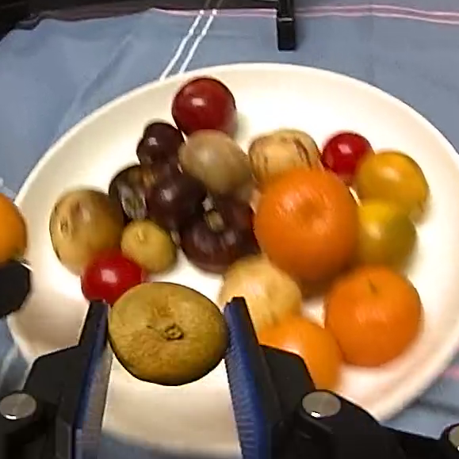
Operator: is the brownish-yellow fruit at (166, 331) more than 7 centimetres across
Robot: no
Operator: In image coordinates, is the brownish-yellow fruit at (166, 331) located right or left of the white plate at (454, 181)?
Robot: left
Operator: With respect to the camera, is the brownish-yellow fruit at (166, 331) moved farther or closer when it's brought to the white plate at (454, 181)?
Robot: farther
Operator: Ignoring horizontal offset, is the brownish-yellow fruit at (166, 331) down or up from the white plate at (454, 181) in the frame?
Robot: down
